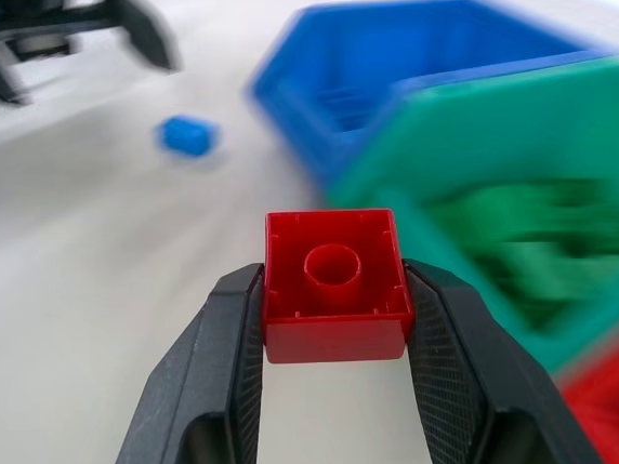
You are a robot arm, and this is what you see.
[request] So how far is pixel (588, 321) from the red block at (338, 286)? Give it in cm. Just the number.
[reply] 8.6
[request] Tell me: pixel (543, 90) or the red block at (338, 286), which is nearer the camera?
[reply] red block at (338, 286)
[request] For this image, is pixel (141, 439) less than 4.3 cm away from the camera?
[reply] no
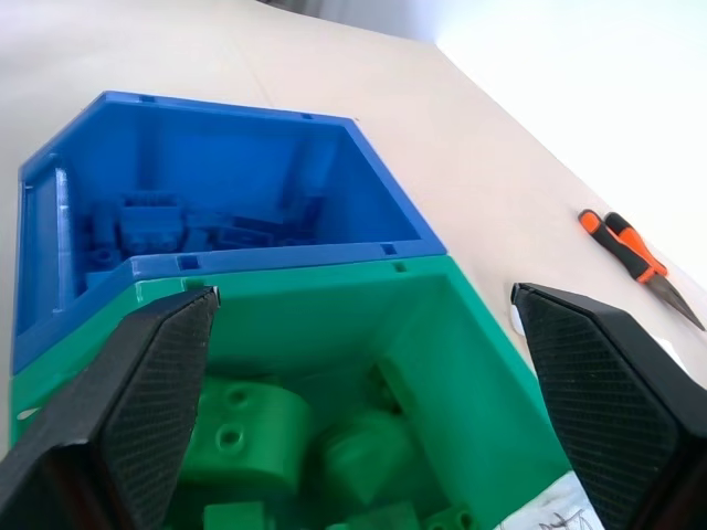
[request] So how far is pixel (653, 368) from the large green block at (238, 443)? Give it in cm. Just the number.
[reply] 13.9
[request] Tell me: the large green block at (238, 443) or pixel (506, 92), which is nearer the camera?
[reply] large green block at (238, 443)
[request] For this image, is pixel (214, 448) less than 8 cm away from the camera?
[reply] no
